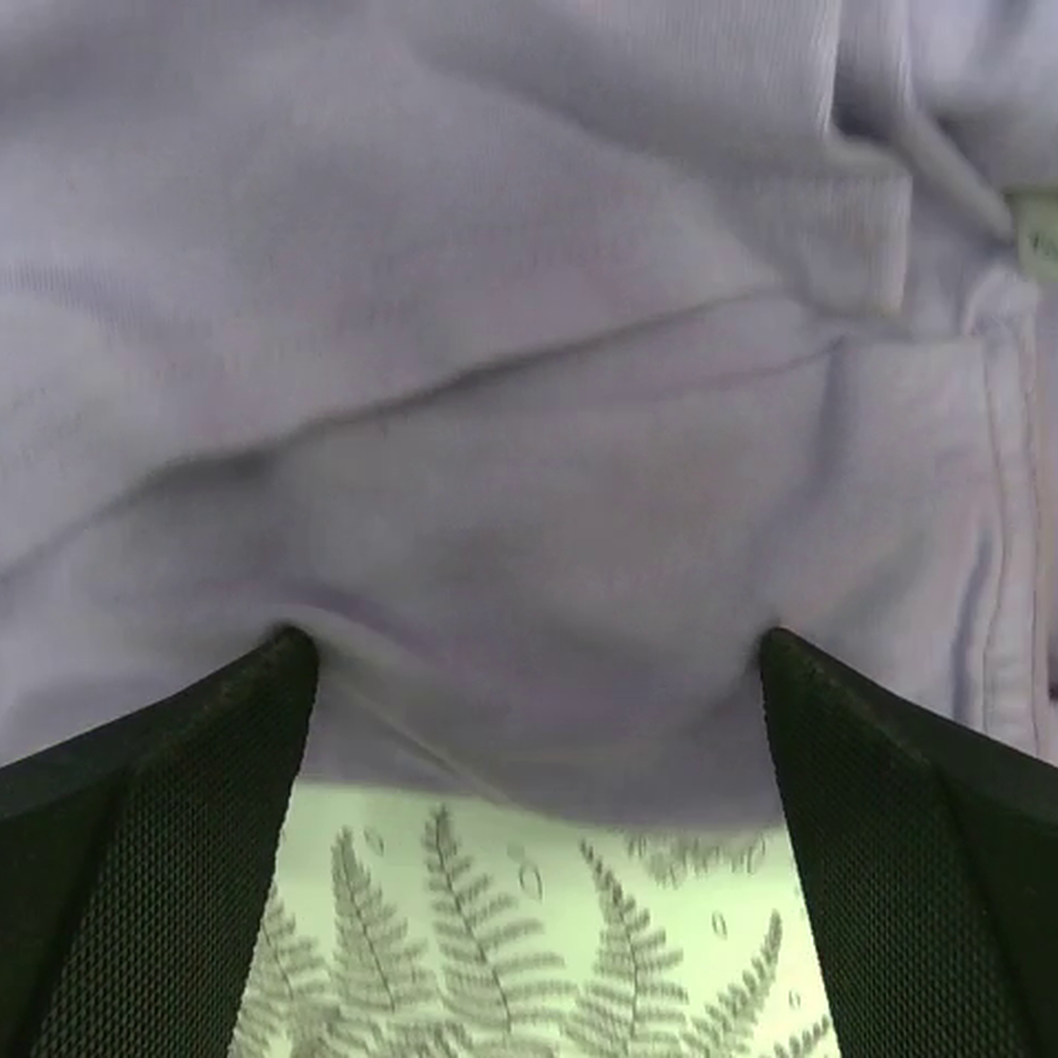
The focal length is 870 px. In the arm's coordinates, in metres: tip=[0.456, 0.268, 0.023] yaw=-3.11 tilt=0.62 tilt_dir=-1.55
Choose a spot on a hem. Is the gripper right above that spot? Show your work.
Hem: at (1003, 530)
Where the gripper would land: (535, 650)
Gap right in the picture ≈ 0.078 m
Gap up in the picture ≈ 0.022 m
Picture right, in the arm's axes = (cos(yaw), sin(yaw)) = (cos(-3.11), sin(-3.11)) = (-1.000, -0.032)
Picture up, in the arm's axes = (-sin(yaw), cos(yaw)) = (0.032, -1.000)
Move = gap right × picture right + gap up × picture up = 0.078 × (-1.000, -0.032) + 0.022 × (0.032, -1.000) = (-0.077, -0.024) m
Goal = tip + move = (0.456, 0.268) + (-0.077, -0.024) = (0.379, 0.244) m
Length of the move = √((-0.077)² + (-0.024)²) = 0.081 m
Lined up (within 0.02 m)? 0.081 ≥ 0.02, so no
